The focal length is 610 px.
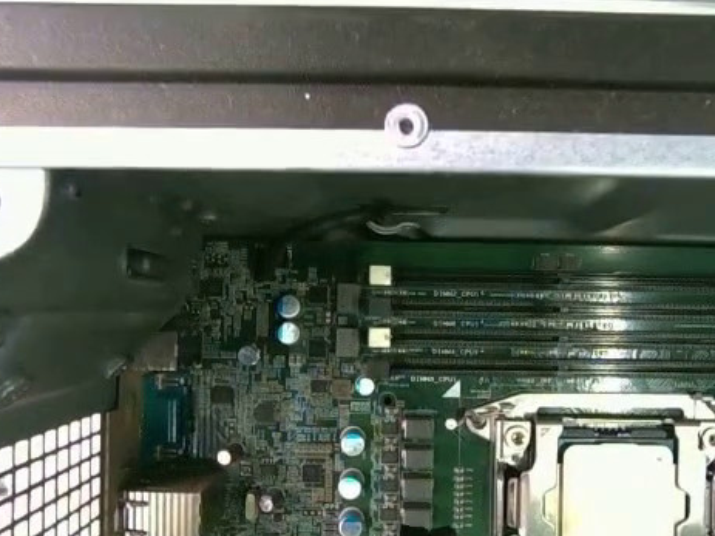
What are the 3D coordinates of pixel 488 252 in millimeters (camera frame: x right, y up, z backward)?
(47, 5, -215)

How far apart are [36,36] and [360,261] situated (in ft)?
0.50

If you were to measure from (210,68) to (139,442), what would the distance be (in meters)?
0.16

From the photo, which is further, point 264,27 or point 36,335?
point 36,335

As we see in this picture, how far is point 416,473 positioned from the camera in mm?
208

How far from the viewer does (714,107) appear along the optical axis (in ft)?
0.23

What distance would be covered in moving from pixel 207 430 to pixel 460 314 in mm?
98

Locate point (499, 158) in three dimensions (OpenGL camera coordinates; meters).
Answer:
(0.016, 0.013, -0.070)

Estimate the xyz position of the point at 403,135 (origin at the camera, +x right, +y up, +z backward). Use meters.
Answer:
(0.005, 0.015, -0.071)

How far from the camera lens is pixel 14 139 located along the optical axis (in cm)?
7.2

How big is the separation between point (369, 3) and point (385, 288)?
138 millimetres

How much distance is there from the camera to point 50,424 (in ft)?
0.50

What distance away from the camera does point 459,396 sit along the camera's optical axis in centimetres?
21.3

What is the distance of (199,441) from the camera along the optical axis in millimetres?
215

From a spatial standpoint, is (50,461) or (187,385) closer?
(50,461)

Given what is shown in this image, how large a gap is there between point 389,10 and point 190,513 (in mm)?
165

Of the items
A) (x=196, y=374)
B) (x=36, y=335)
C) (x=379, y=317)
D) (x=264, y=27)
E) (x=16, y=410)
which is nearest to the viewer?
(x=264, y=27)

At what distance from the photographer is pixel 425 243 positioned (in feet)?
0.71

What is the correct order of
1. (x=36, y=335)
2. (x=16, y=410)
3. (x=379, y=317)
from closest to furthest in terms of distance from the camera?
1. (x=36, y=335)
2. (x=16, y=410)
3. (x=379, y=317)

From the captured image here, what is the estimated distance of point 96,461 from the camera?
0.581 ft

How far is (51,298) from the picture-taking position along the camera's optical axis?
0.10m

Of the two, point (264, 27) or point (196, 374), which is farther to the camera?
point (196, 374)

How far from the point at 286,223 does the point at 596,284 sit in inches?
4.36
